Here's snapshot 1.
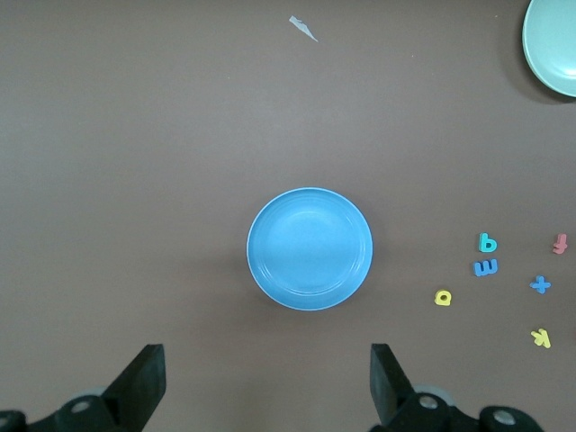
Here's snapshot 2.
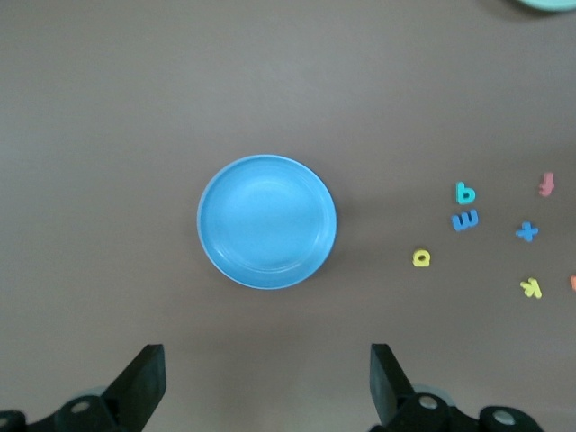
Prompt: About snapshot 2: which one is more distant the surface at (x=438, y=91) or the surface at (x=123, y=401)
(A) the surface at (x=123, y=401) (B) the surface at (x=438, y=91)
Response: B

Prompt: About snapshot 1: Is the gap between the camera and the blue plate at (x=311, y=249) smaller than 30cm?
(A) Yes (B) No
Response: B

